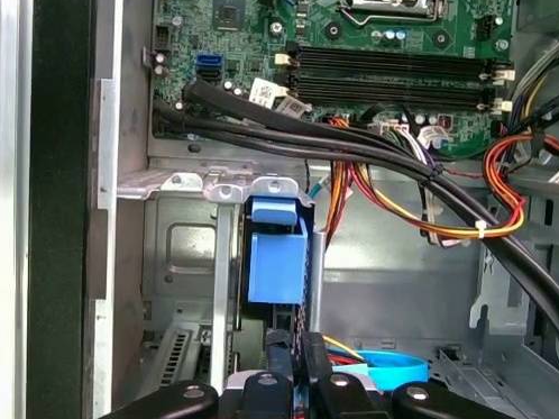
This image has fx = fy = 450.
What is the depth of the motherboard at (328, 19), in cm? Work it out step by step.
Physical size ≈ 24.4 cm
Edges: (156, 12), (511, 28)
Apparent size = √((511 - 156)² + (28 - 12)²) = 355 px
Depth = focal length · physical size / apparent size = 450 · 24.4 / 355 = 30.9 cm
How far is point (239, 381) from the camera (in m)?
0.119
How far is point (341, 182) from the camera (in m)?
0.253
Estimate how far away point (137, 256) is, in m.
0.296
